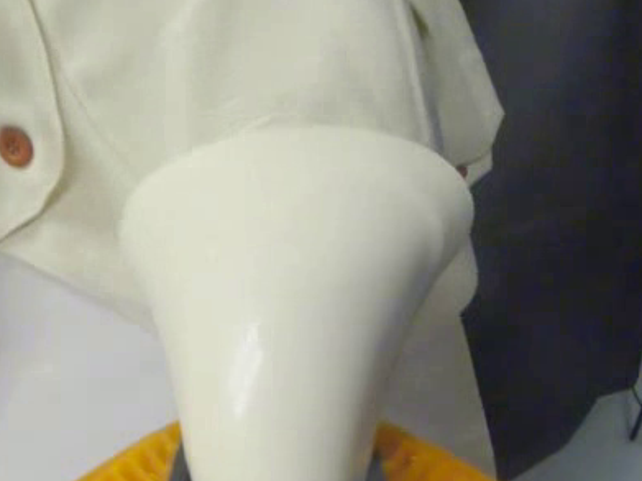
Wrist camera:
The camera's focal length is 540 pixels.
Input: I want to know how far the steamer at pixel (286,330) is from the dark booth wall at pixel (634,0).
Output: 64.9 centimeters.
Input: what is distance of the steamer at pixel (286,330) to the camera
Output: 10.9 centimeters.
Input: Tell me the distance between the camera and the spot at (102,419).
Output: 18.3 centimeters.
